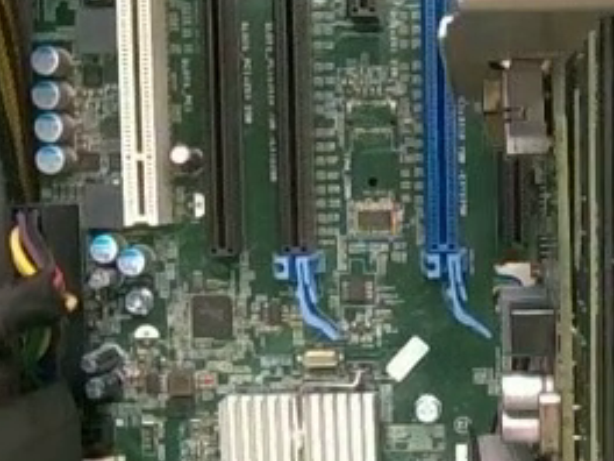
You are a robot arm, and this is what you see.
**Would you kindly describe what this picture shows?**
The picture shows a close-up of the inside of a computer, with a circuit board carrying several long expansion slots, capacitors, chips and a finned metal heatsink at the bottom.

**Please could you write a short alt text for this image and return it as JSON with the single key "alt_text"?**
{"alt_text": "Close-up of a computer motherboard with expansion slots, capacitors and a silver finned heatsink"}

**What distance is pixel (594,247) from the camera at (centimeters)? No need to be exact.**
~25 cm

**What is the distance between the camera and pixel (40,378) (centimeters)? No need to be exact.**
~25 cm

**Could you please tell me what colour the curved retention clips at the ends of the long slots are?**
The curved clips are blue.

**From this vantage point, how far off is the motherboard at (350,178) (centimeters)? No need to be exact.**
~26 cm

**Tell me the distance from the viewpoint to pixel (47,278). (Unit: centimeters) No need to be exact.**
~22 cm

